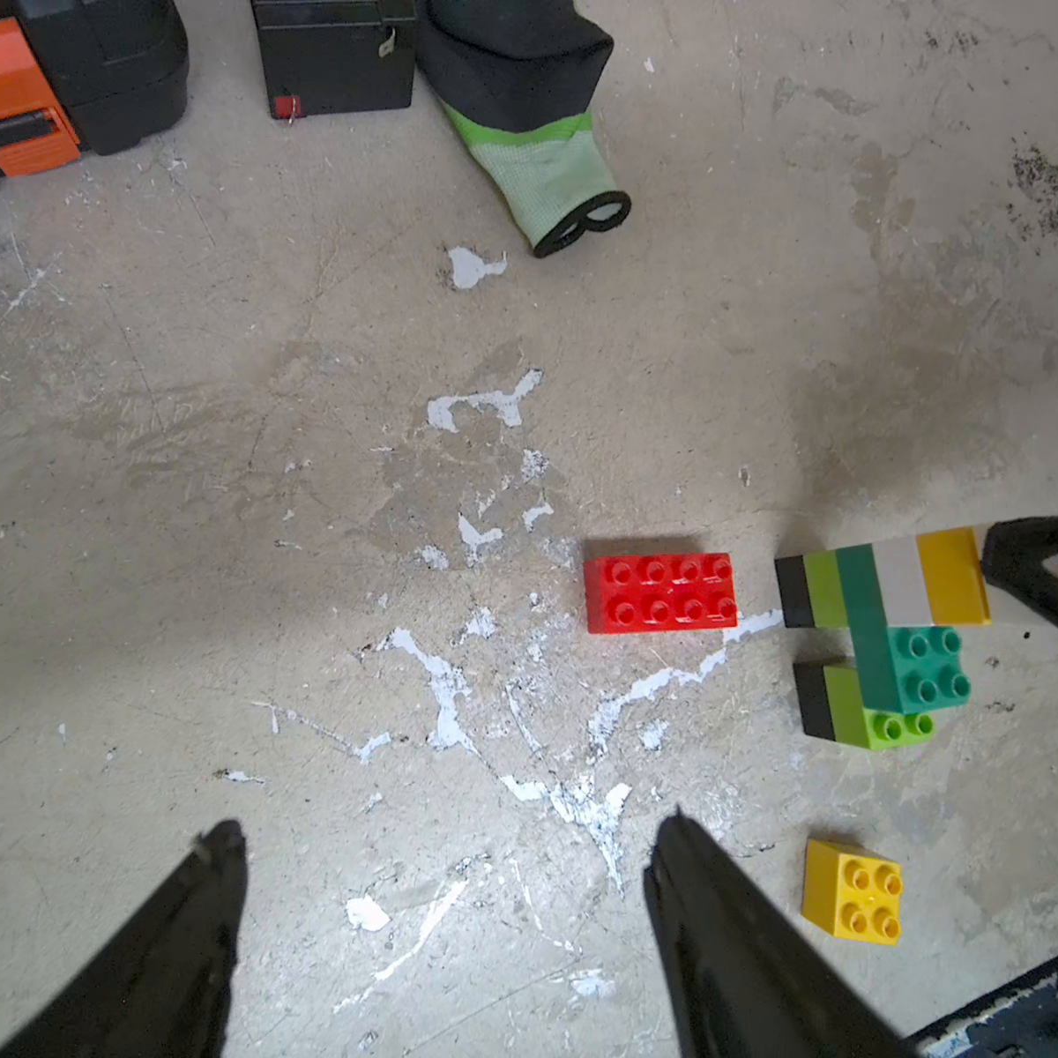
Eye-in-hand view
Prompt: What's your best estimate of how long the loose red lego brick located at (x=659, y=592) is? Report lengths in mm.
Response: about 68 mm

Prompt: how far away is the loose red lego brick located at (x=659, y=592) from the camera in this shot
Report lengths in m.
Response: about 0.26 m

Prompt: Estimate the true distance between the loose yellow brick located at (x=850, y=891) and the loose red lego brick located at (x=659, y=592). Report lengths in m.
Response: about 0.14 m

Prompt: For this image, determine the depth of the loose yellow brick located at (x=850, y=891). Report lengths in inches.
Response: about 10 in

